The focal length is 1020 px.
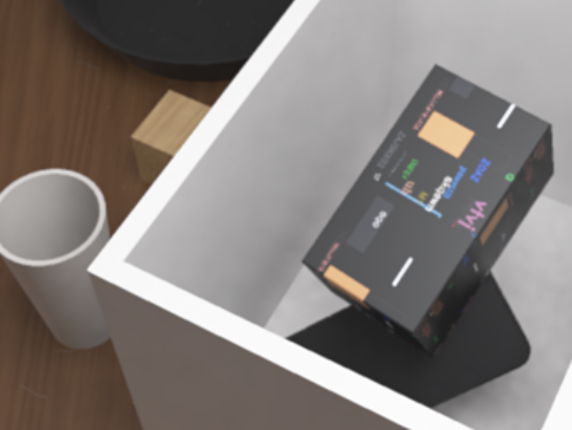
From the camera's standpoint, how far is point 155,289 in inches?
16.42

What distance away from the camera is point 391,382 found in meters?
0.577

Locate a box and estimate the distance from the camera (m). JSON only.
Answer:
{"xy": [434, 208], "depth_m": 0.492}

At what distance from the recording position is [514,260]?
0.675 meters

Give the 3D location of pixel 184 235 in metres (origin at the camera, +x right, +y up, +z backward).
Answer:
(-0.047, -0.009, -0.474)

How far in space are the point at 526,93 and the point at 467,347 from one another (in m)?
0.174

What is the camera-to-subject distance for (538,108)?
2.112 ft

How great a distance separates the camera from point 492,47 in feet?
2.047

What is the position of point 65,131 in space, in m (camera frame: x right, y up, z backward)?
(-0.162, 0.062, -0.754)

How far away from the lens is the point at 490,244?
0.518 m

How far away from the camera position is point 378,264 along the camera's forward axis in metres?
0.492

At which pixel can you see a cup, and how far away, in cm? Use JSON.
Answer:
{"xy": [53, 230], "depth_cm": 62.2}

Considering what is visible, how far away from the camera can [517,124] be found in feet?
1.620
